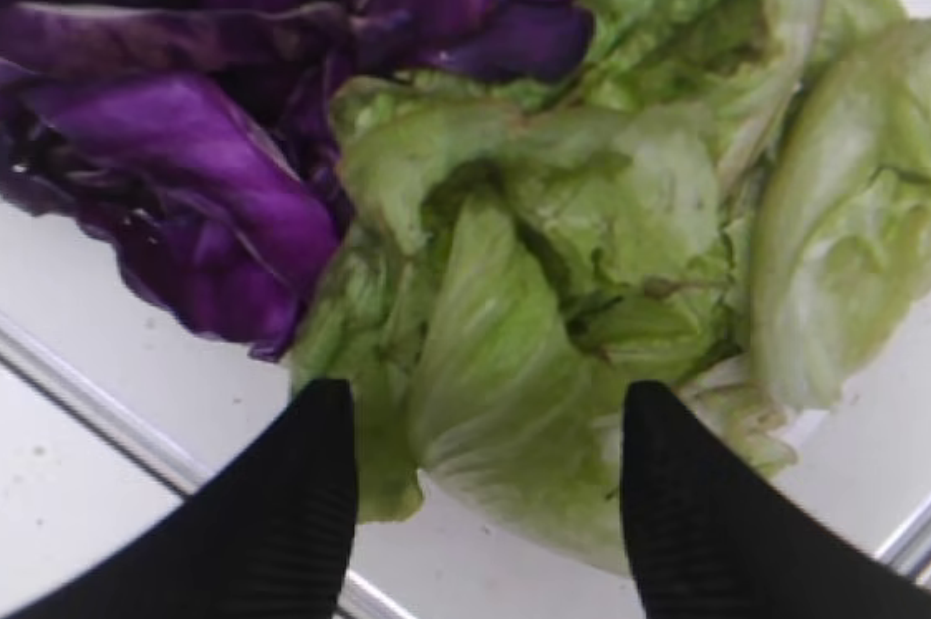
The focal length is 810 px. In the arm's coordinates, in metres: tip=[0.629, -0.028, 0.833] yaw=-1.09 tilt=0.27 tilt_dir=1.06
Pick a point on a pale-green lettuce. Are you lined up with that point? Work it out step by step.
Pale-green lettuce: pixel (519, 348)
Spot straight below the gripper: (491, 436)
Error right in the image ≈ 0.004 m
Error up in the image ≈ 0.015 m
Image right, in the arm's axes = (cos(yaw), sin(yaw)) = (cos(-1.09), sin(-1.09)) = (0.462, -0.887)
Image up, in the arm's axes = (-sin(yaw), cos(yaw)) = (0.887, 0.462)
Move = error right * image right + error up * image up = 0.004 * (0.462, -0.887) + 0.015 * (0.887, 0.462) = (0.015, 0.003) m
Target = tip + move = (0.629, -0.028) + (0.015, 0.003) = (0.644, -0.025) m
Distance to move = sqrt(0.015^2 + 0.003^2) = 0.015 m
Lined up (within 0.02 m)? 0.015 < 0.02, so yes
